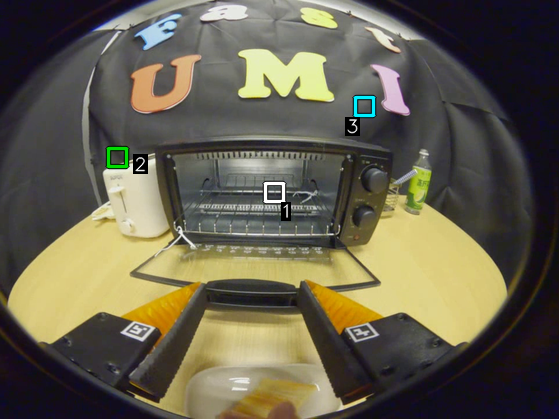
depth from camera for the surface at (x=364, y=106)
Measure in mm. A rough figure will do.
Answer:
Seen from the camera, the surface at (x=364, y=106) lies at a depth of 569 mm.
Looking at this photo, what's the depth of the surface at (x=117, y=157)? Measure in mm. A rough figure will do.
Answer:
The distance from the camera to the surface at (x=117, y=157) comes out to 527 mm.
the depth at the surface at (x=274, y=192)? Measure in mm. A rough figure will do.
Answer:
The surface at (x=274, y=192) is at a depth of 411 mm.
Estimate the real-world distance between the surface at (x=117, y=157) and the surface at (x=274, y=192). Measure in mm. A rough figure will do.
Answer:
Going straight from the surface at (x=117, y=157) to the surface at (x=274, y=192) covers 692 mm.
